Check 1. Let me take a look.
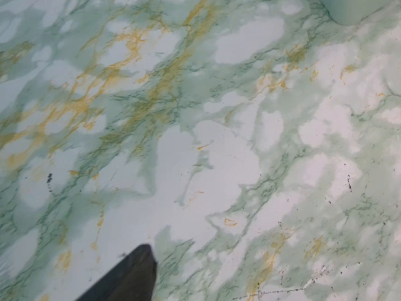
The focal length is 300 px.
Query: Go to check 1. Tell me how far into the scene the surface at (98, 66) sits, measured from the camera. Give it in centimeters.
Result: Roughly 36.4 cm.
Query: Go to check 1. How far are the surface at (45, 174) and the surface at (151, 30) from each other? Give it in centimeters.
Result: Roughly 16.5 cm.
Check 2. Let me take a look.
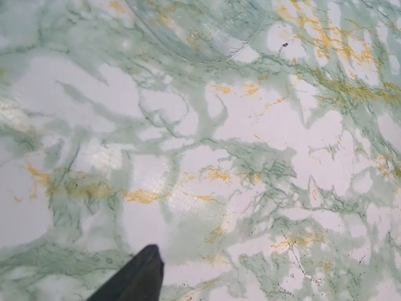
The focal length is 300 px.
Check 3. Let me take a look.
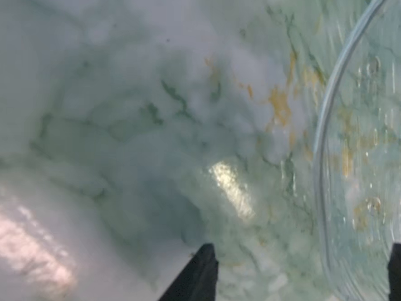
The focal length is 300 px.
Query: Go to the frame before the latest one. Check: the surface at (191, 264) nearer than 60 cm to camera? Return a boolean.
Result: True
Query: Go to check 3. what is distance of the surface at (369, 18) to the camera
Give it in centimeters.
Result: Roughly 9.0 cm.
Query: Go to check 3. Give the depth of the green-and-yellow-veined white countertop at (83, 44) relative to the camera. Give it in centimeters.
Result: Roughly 7.8 cm.
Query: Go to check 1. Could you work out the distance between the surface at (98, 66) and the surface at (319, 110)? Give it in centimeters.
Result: Roughly 24.1 cm.
